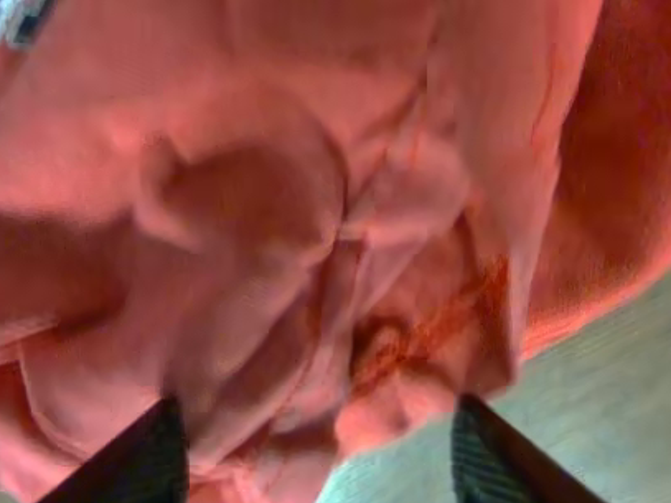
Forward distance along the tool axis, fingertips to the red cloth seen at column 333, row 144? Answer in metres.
0.014 metres.
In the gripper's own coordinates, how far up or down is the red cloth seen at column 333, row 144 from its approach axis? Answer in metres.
0.047 metres up.
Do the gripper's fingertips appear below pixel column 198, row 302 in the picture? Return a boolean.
True.
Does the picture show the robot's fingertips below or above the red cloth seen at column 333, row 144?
Below.
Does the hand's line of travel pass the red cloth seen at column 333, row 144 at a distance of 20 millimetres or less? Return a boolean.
False
